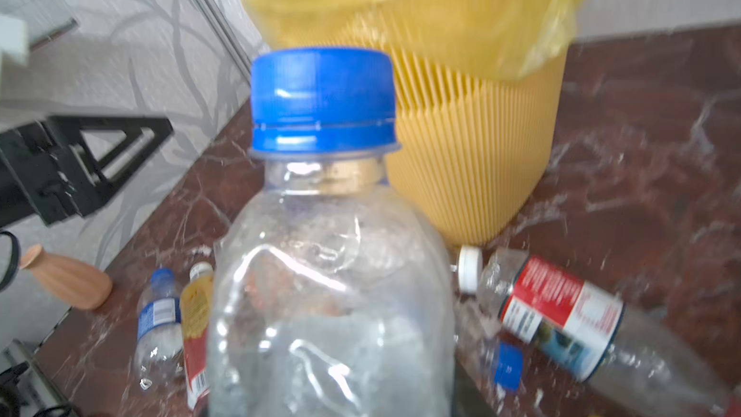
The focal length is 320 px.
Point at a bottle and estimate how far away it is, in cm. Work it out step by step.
Location: (600, 338)
Edges: (599, 392), (648, 316)
Size in pixels = √((648 − 599)² + (392 − 316)²) = 90 px
Physical size ≈ 6.1 cm
Distance = focal length × physical size ÷ size in pixels = 320 × 6.1 ÷ 90 = 21.7 cm
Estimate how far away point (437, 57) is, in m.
0.196
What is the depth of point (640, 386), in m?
0.211
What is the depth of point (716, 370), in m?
0.235
